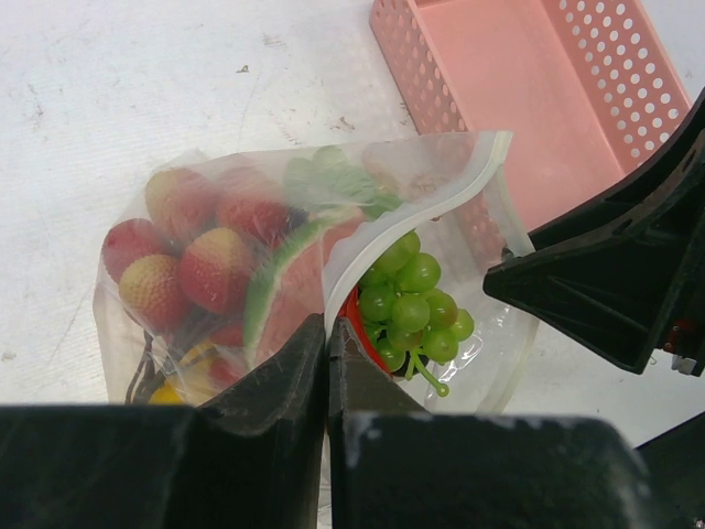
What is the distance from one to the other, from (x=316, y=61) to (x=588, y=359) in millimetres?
358

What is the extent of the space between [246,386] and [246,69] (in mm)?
374

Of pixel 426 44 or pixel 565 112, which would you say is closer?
pixel 426 44

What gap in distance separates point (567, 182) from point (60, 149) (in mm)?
438

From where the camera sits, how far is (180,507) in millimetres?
34

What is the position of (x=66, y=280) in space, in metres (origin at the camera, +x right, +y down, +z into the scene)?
(-0.206, 0.012, 0.338)

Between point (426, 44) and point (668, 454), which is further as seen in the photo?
point (668, 454)

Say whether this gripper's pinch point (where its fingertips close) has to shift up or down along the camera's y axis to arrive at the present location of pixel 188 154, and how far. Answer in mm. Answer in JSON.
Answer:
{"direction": "up", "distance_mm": 106}

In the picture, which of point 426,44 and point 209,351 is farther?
point 426,44

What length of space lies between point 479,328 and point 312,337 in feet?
0.559

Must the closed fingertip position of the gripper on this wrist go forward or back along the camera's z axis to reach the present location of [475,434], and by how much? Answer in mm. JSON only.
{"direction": "back", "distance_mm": 117}

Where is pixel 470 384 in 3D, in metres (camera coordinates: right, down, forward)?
(0.066, 0.066, 0.264)

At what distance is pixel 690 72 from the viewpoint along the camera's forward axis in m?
0.524

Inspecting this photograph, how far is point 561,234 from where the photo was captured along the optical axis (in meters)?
0.237

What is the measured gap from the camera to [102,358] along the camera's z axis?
33.0 cm

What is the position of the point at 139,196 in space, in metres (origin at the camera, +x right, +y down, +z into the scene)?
(-0.151, -0.048, 0.335)

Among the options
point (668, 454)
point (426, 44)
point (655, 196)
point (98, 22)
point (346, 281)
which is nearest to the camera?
point (346, 281)

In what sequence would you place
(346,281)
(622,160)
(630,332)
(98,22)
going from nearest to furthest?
(346,281), (630,332), (98,22), (622,160)

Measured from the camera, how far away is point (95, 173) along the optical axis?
35.8 cm

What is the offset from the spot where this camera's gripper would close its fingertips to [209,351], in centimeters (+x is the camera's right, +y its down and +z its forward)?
(-5.5, 1.9, 5.7)

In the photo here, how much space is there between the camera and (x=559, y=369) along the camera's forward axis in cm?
41.5

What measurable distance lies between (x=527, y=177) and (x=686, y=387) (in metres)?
0.245

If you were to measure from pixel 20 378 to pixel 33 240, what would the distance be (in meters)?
0.097

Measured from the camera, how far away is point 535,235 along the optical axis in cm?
24.6

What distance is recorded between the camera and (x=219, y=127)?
389mm

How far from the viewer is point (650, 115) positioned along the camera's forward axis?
16.81 inches

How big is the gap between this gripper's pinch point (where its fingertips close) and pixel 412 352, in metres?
0.111
